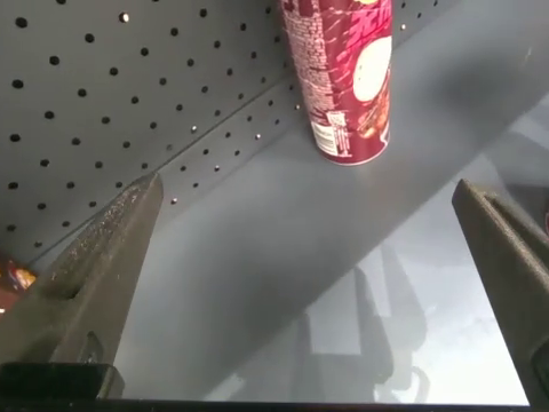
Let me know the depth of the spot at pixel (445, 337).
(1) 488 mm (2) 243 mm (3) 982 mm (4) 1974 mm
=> 2
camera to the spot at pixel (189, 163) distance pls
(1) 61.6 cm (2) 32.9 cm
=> 2
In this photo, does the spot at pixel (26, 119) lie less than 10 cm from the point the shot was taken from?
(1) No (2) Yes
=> 1
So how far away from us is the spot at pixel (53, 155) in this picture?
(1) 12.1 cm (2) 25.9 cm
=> 2
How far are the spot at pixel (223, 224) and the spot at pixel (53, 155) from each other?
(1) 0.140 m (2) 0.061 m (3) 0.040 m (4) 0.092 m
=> 1
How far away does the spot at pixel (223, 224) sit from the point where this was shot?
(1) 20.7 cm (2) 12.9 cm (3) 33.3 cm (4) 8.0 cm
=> 3
